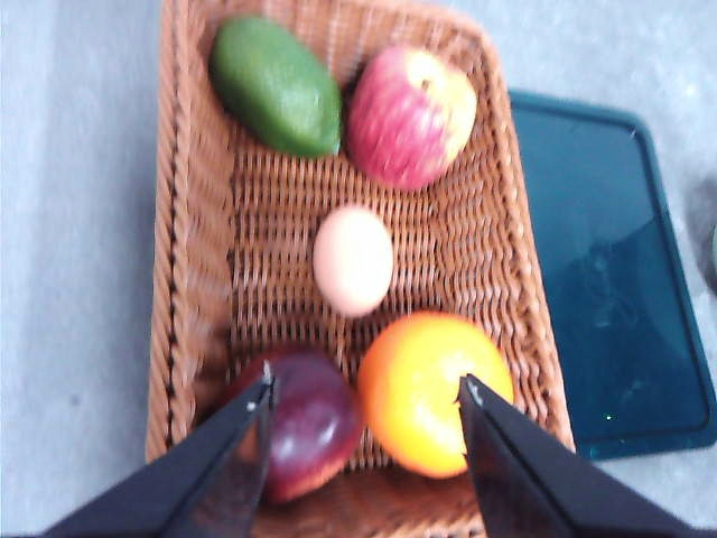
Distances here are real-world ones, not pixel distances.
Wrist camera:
Pixel (331, 123) and pixel (229, 275): distance?
I get 100 millimetres.
What's the distance to pixel (579, 498) from the camera position?
76 millimetres.
Would you say pixel (156, 53) lies more than 700 millimetres from where the camera is?
no
what depth is pixel (331, 123) at
The depth is 282 millimetres.
